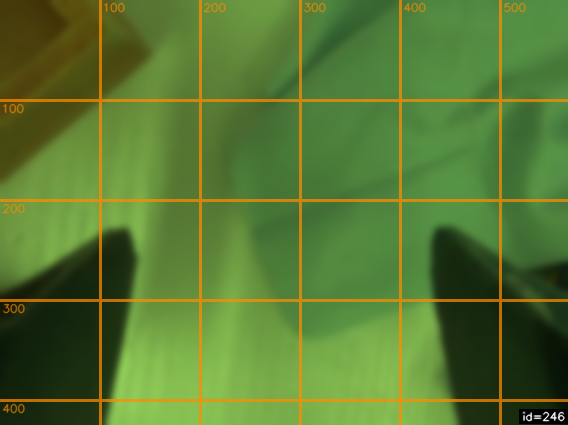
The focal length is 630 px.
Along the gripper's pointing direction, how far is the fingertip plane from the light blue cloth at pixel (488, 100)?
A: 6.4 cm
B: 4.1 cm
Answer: B
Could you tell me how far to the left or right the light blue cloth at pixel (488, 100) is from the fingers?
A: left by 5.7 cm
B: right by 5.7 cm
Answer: B
